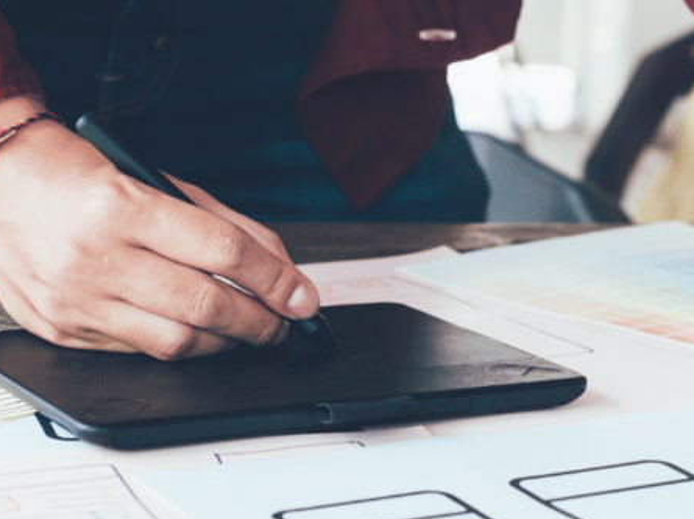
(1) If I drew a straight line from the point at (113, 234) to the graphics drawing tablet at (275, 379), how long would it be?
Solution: 9.4 cm
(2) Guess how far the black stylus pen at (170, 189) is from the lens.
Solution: 92.4 cm
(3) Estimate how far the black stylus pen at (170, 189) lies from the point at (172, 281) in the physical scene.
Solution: 7.4 cm
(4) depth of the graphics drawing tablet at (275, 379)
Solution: 84.9 cm
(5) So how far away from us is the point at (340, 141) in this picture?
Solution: 135.2 cm
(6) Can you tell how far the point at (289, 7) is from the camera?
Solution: 132.0 cm
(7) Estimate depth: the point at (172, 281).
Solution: 86.1 cm
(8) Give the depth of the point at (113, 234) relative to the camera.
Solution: 87.7 cm
